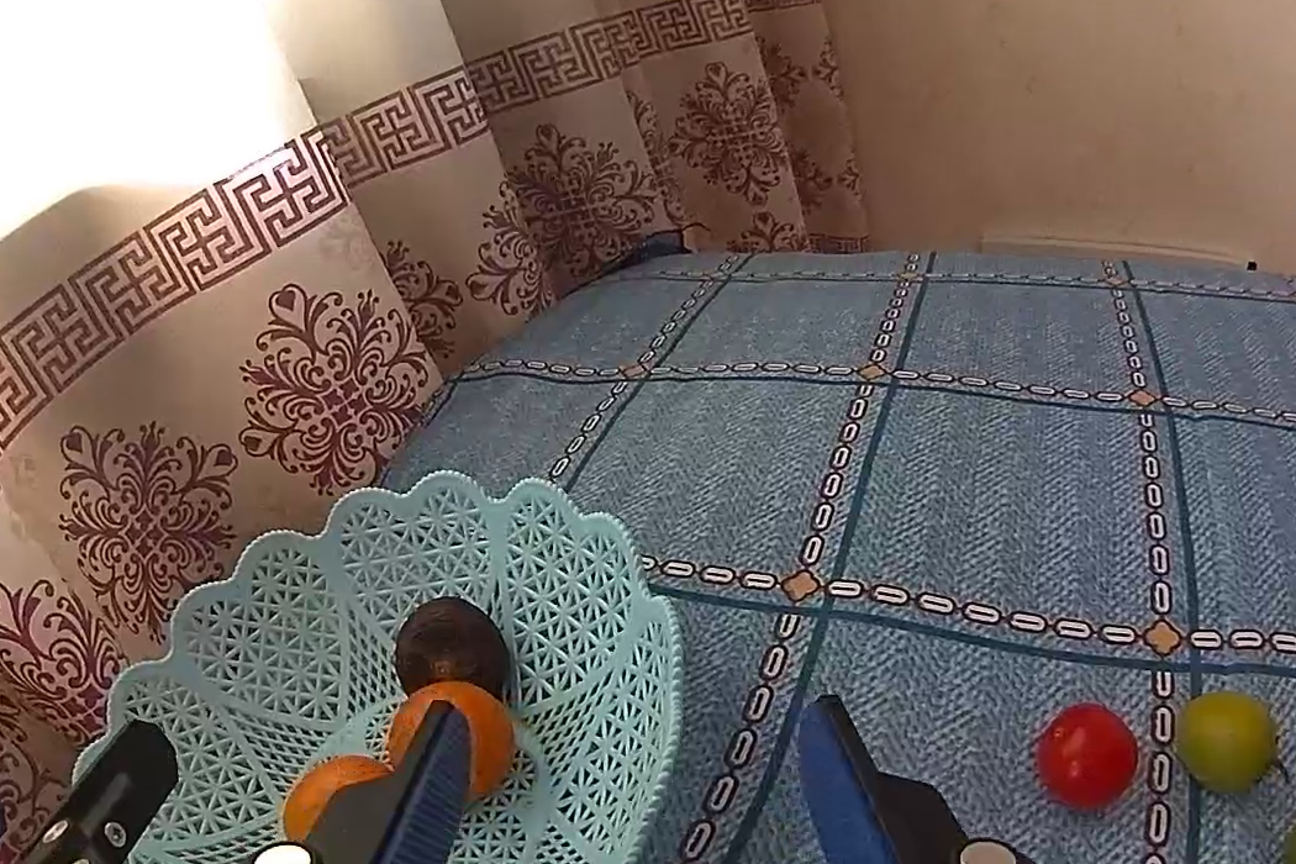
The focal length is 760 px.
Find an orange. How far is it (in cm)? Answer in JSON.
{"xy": [488, 717], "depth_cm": 22.3}
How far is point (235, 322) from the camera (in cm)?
36.4
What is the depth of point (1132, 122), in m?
0.73
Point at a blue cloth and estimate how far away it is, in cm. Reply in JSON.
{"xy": [933, 489], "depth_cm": 27.5}
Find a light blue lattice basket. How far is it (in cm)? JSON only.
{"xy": [274, 673], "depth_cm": 27.7}
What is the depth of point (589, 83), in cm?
51.2
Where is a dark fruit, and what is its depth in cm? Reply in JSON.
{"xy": [446, 639], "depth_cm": 25.0}
